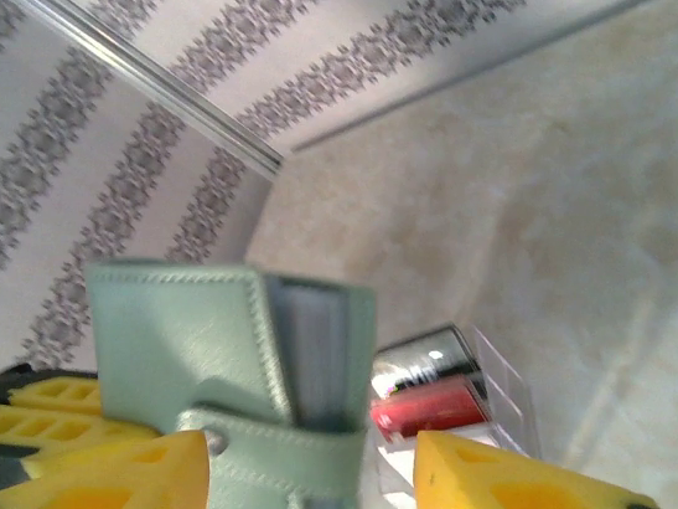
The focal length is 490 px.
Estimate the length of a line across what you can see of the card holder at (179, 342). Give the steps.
True size ~ 8.4 cm
Edge pixels: (103, 408), (366, 420)
Size in pixels = sqrt((366 - 103)**2 + (420 - 408)**2) = 263 px
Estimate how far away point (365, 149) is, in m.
0.68
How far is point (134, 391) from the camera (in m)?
0.15
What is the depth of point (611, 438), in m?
0.30
